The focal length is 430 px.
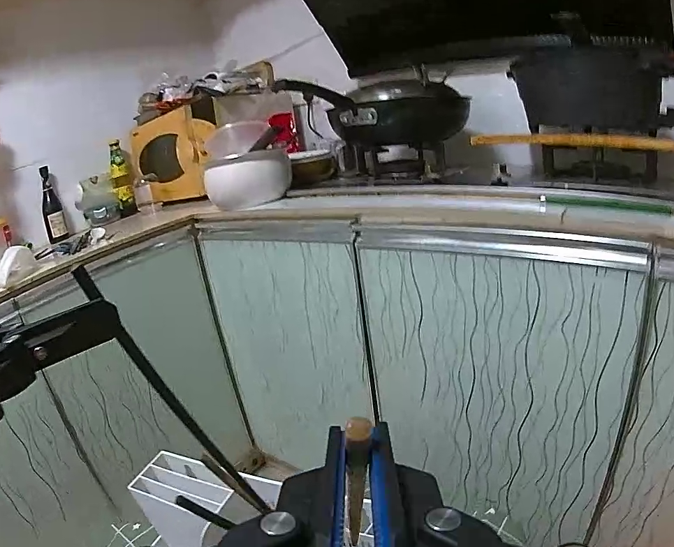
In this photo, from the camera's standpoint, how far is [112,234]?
36.50 inches

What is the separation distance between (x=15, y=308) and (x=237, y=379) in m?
0.600

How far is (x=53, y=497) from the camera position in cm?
68.0

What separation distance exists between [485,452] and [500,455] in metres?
0.027

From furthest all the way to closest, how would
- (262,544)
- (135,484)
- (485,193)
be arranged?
(485,193) > (135,484) > (262,544)

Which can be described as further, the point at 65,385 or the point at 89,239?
the point at 89,239

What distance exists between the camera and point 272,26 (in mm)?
1355

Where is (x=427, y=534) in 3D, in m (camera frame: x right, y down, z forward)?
(0.017, 0.050, 0.070)

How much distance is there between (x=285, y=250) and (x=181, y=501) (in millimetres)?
593

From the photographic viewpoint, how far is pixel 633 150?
0.634 m

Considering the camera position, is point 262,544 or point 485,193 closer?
point 262,544

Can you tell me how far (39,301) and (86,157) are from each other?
0.742 metres

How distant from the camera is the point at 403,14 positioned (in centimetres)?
94.6

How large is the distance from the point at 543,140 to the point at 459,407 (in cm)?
46.5

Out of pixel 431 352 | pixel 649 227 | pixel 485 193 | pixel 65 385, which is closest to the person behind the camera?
pixel 649 227

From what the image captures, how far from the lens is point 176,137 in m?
1.168

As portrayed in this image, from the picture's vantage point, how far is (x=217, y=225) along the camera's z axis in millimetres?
911

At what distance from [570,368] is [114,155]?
1419 millimetres

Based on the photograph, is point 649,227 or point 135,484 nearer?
point 135,484

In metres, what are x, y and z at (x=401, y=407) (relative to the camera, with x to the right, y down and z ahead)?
(0.117, 0.243, 0.750)

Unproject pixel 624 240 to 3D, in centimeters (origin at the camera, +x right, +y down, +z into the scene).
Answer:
(34.1, -5.2, 43.2)

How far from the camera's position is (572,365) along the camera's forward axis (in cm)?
51.8

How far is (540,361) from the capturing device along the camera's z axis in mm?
551
